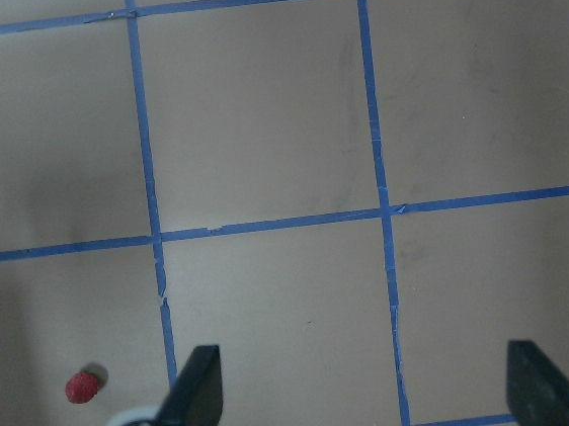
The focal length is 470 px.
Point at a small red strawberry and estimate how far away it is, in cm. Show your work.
Pixel: (82, 388)
Edge pixels: (72, 378), (91, 397)
Apparent span = √((91 − 72)² + (397 − 378)²) = 27 px
Real span ≈ 2.8 cm
Distance from the camera = focal length × real span ÷ apparent span = 470 × 2.8 ÷ 27 = 48.7 cm
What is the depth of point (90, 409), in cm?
50.0
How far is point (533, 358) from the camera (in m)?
0.131
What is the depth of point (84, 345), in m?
0.497
